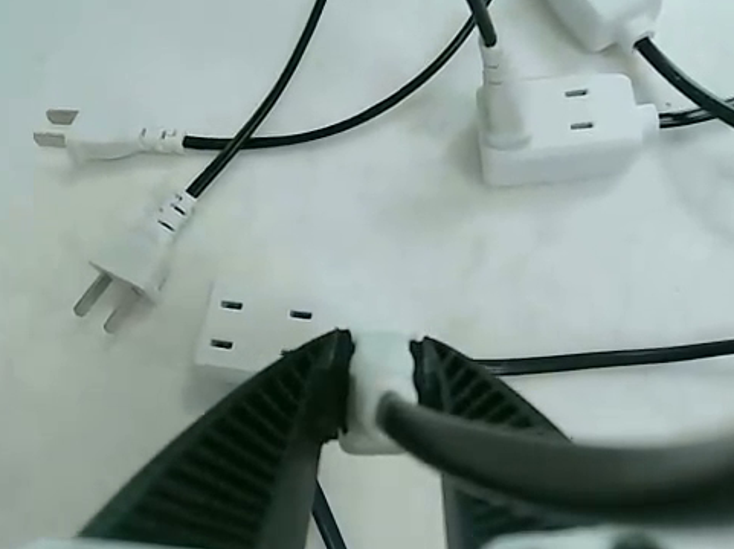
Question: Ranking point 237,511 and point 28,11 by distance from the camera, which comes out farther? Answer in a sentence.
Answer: Point 28,11 is the farther one.

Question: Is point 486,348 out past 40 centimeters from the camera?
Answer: no

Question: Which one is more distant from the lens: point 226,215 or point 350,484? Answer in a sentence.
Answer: My answer is point 226,215.

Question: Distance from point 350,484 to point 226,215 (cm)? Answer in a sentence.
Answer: They're about 10.0 centimeters apart.

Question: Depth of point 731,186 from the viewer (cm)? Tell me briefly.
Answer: Approximately 21.5 centimeters.

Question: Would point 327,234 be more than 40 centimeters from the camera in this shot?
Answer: no

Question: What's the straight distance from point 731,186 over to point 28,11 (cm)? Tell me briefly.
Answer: 28.0 centimeters or so.

